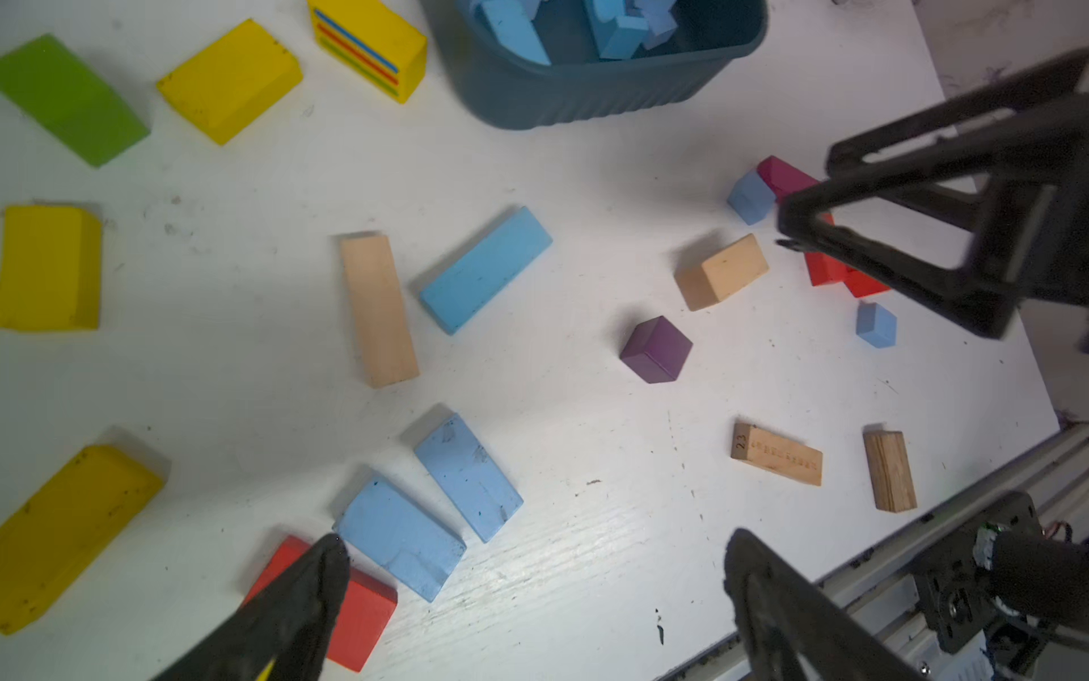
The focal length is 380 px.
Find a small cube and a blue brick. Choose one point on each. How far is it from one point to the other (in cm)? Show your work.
Small cube: pixel (655, 350), depth ≈ 24.0 cm
Blue brick: pixel (383, 523), depth ≈ 18.6 cm
Difference in the image plane ≈ 16.7 cm
Depth difference = 24.0 - 18.6 = 5.4 cm
Straight-line distance = sqrt(difference in the image plane^2 + depth difference^2) = sqrt(16.7^2 + 5.4^2) = 17.6 cm
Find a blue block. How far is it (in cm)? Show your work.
Location: (519, 239)
Opposite edges: (434, 315), (538, 222)
Size in pixels = sqrt((538 - 434)^2 + (315 - 222)^2) = 140 px
Actual size ≈ 8.6 cm
Distance = focal length * actual size / size in pixels = 380 * 8.6 / 140 = 23.3 cm
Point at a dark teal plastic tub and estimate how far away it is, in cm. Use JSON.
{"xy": [519, 95], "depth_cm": 21.7}
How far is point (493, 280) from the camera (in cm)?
22.7
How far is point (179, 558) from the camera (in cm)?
16.9
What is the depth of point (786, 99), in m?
0.38
